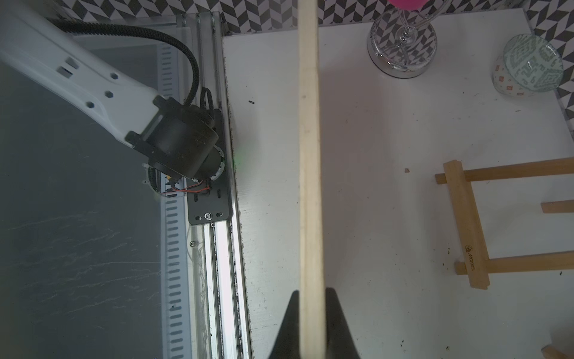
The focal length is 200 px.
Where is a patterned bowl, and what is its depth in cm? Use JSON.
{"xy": [528, 67], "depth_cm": 41.7}
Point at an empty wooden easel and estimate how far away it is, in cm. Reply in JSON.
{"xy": [465, 223], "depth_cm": 32.9}
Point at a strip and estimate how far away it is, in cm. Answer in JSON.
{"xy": [310, 155], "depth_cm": 7.5}
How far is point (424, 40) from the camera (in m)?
0.425
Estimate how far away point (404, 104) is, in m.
0.424
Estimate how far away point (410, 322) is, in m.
0.342
